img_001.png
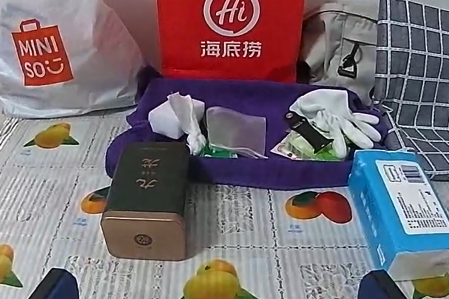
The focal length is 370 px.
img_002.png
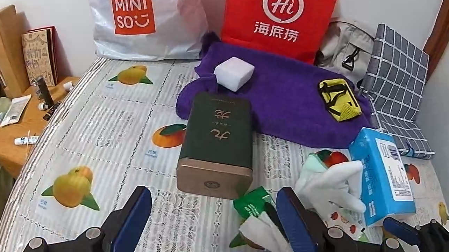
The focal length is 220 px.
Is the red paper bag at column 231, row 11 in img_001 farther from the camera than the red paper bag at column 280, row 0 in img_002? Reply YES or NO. YES
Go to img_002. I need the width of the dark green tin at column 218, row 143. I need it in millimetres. about 76 millimeters
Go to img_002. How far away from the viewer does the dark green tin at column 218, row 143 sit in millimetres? about 233 millimeters
